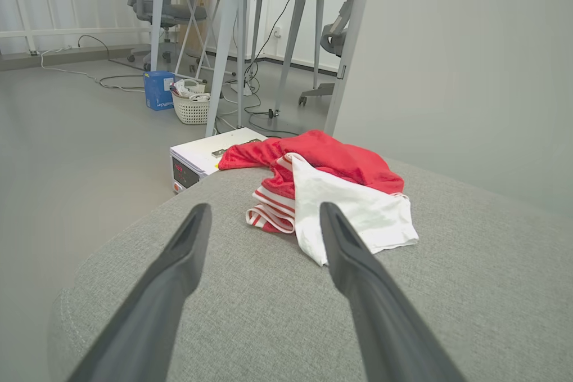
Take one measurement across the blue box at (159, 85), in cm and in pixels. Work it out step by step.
Actual size ≈ 21.5 cm
Opposite edges: (159, 70), (159, 109)
Apparent size = 109 - 70 = 39 px
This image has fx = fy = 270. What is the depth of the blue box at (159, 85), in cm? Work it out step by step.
Distance from the camera = focal length · actual size / apparent size = 270 · 21.5 / 39 = 148.8 cm
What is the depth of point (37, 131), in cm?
138.1
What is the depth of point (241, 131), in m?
1.031
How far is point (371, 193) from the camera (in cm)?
27.9
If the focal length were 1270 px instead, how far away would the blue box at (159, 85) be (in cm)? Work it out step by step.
Distance from the camera = focal length · actual size / apparent size = 1270 · 21.5 / 39 = 700.1 cm
